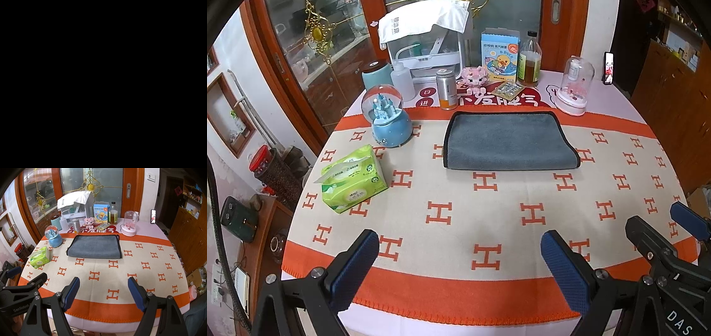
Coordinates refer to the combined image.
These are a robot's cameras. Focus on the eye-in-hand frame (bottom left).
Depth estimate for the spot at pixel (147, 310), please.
Looks like 5.6cm.
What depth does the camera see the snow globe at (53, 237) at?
That's 43.3cm.
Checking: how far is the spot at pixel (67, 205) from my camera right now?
The camera is 49.5cm from the spot at pixel (67, 205).
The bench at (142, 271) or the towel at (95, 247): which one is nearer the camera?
The nearer one is the bench.
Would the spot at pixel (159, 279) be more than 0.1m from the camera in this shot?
Yes
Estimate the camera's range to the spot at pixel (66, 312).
24.2cm from the camera.
